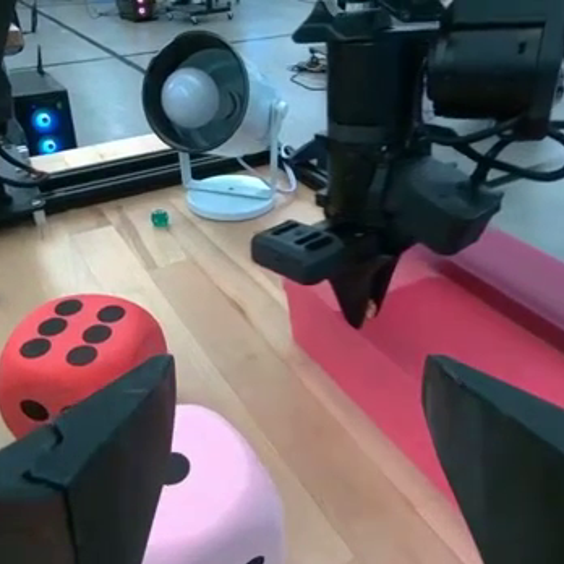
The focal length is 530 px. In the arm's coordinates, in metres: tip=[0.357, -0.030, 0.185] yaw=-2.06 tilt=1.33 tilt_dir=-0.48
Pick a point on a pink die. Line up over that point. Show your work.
Pink die: at (217, 527)
Going straight down, the gripper lands: below the image
Error right in the image ≈ -0.030 m
Error up in the image ≈ 0.039 m
Image right, in the arm's axes = (cos(yaw), sin(yaw)) = (cos(-2.06), sin(-2.06)) = (-0.470, -0.883)
Image up, in the arm's axes = (-sin(yaw), cos(yaw)) = (0.883, -0.470)
Move = error right × image right + error up × image up = -0.030 × (-0.470, -0.883) + 0.039 × (0.883, -0.470) = (0.049, 0.008) m
New position = tip + move = (0.357, -0.030) + (0.049, 0.008) = (0.406, -0.022) m
Distance to move = √(0.049² + 0.008²) = 0.050 m
Lined up before the move (within 0.02 m)? 0.050 ≥ 0.02, so no
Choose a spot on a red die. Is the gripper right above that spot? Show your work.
Red die: at (88, 334)
Going straight down, the gripper lands: below the image
Error right in the image ≈ -0.113 m
Error up in the image ≈ 0.156 m
Image right, in the arm's axes = (cos(yaw), sin(yaw)) = (cos(-2.06), sin(-2.06)) = (-0.470, -0.883)
Image up, in the arm's axes = (-sin(yaw), cos(yaw)) = (0.883, -0.470)
Move = error right × image right + error up × image up = -0.113 × (-0.470, -0.883) + 0.156 × (0.883, -0.470) = (0.191, 0.026) m
New position = tip + move = (0.357, -0.030) + (0.191, 0.026) = (0.548, -0.004) m
Distance to move = √(0.191² + 0.026²) = 0.193 m
Lined up (within 0.02 m)? 0.193 ≥ 0.02, so no
